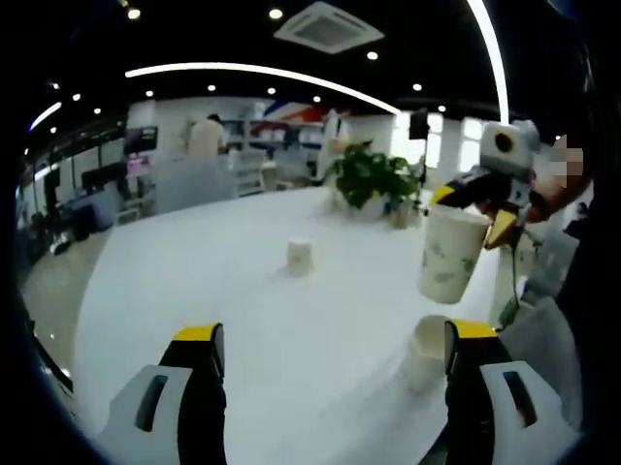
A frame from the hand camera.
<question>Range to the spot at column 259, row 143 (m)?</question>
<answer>Looking through the camera, the spot at column 259, row 143 is about 4.624 metres away.</answer>
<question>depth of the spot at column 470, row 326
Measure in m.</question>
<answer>The distance from the camera to the spot at column 470, row 326 is 0.080 metres.</answer>
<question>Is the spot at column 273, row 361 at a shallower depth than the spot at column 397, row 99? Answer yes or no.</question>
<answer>Yes</answer>
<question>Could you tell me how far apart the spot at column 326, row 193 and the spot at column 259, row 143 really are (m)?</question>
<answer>Taking depth into account, the spot at column 326, row 193 and the spot at column 259, row 143 are 4.320 metres apart.</answer>
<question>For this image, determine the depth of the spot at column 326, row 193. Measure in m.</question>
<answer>The camera depth at the spot at column 326, row 193 is 1.252 metres.</answer>
